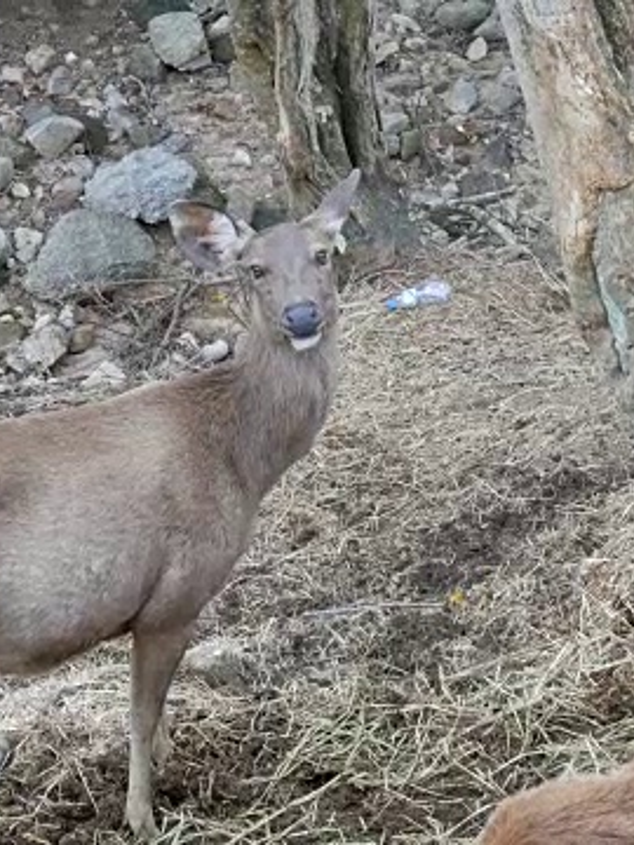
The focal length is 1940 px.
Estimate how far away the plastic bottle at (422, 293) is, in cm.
941.4
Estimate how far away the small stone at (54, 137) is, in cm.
1125.0
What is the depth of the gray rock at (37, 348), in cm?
943.8
